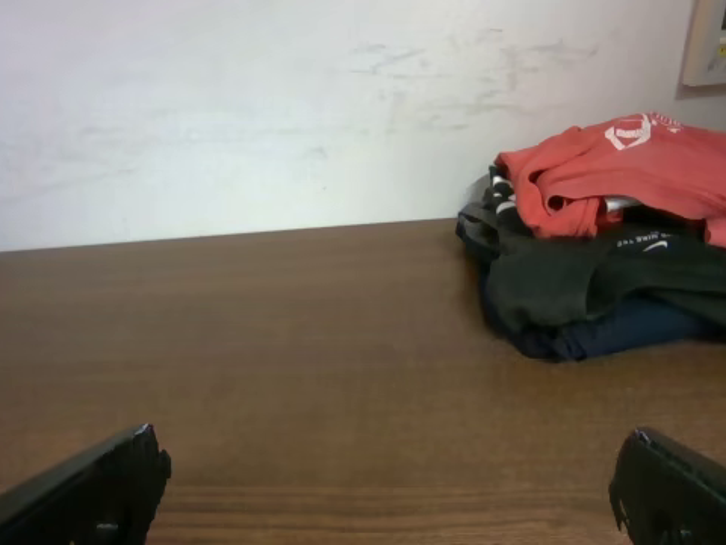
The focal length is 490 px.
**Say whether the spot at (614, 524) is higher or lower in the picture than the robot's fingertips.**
lower

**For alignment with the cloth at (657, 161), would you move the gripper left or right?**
right

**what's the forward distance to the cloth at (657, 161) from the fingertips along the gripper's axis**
about 12.4 in

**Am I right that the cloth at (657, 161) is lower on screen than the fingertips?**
no

